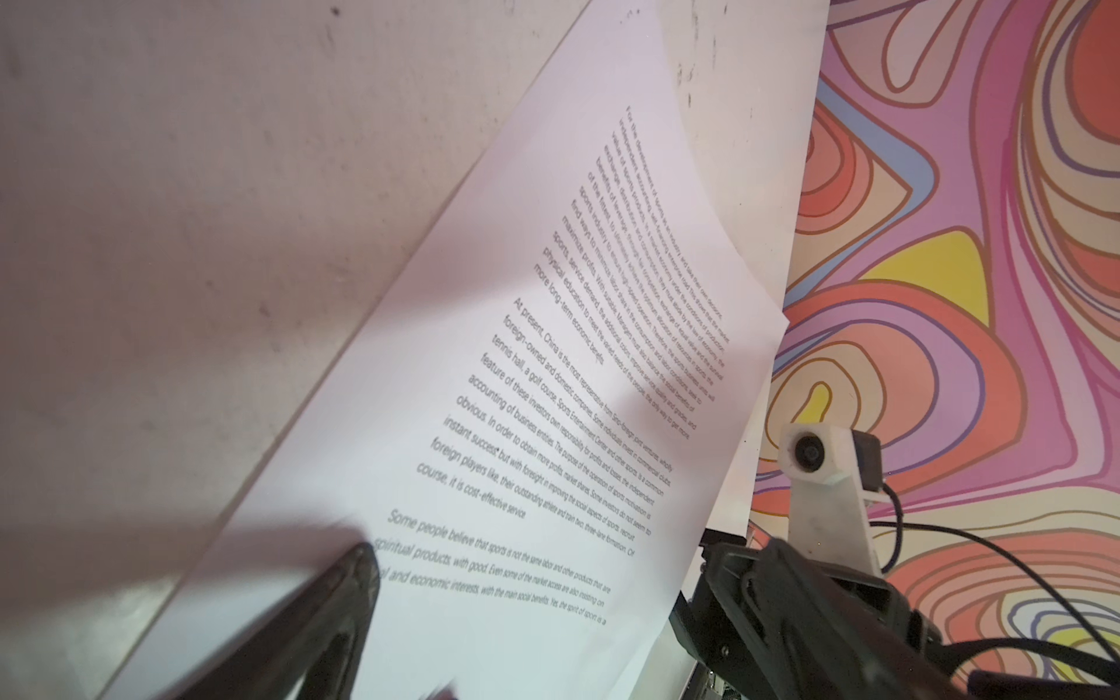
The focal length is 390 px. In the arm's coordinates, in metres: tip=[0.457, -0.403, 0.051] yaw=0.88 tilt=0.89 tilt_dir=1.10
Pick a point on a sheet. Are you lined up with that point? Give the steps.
Sheet: pixel (515, 433)
Spot straight below the gripper: (461, 502)
Error right in the picture: about 0.022 m
Error up in the picture: about 0.012 m
Picture right, in the arm's axes = (cos(yaw), sin(yaw)) = (cos(0.88), sin(0.88)) = (0.637, 0.771)
Picture up, in the arm's axes = (-sin(yaw), cos(yaw)) = (-0.771, 0.637)
Move = error right * picture right + error up * picture up = 0.022 * (0.637, 0.771) + 0.012 * (-0.771, 0.637) = (0.005, 0.025) m
New position = tip + move = (0.457, -0.403) + (0.005, 0.025) = (0.462, -0.378) m
Length of the move = sqrt(0.005^2 + 0.025^2) = 0.025 m
Lined up (within 0.02 m)? 0.025 >= 0.02, so no
